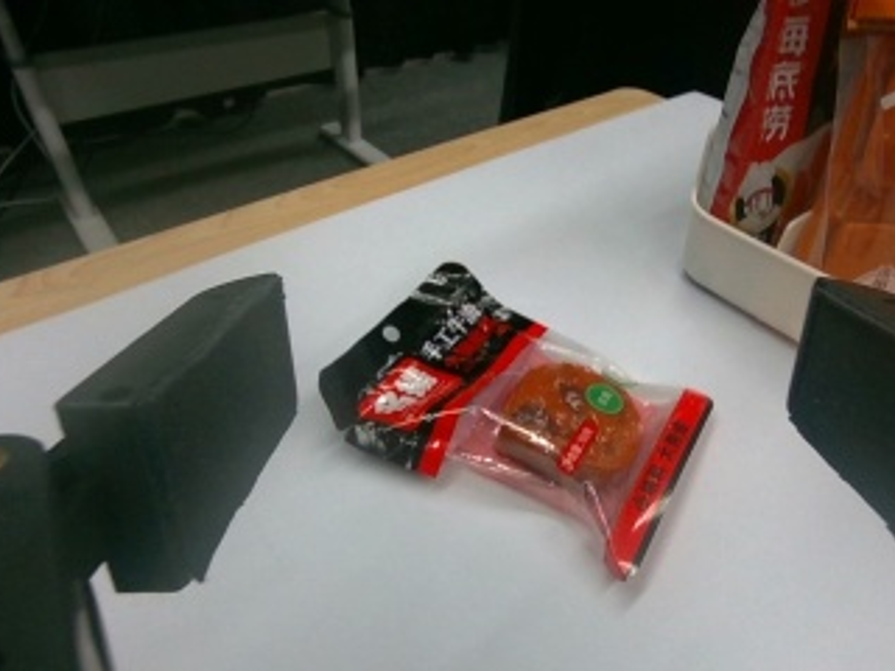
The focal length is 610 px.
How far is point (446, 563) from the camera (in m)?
0.23
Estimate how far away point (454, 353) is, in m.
0.30
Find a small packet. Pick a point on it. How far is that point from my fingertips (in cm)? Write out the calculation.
Where the fingertips would meet: pixel (532, 309), depth ≈ 10.8 cm
Small packet: pixel (460, 384), depth ≈ 27.7 cm
Forward = object depth - fingertip depth = 27.7 - 10.8 = 16.9 cm
Right of the fingertips ≈ -2.5 cm
Down from the fingertips ≈ 2.7 cm
Straight-line distance = sqrt(forward^2 + right^2 + down^2) = sqrt(16.9^2 + (-2.5)^2 + 2.7^2) = 17.3 cm
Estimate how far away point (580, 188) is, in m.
0.46
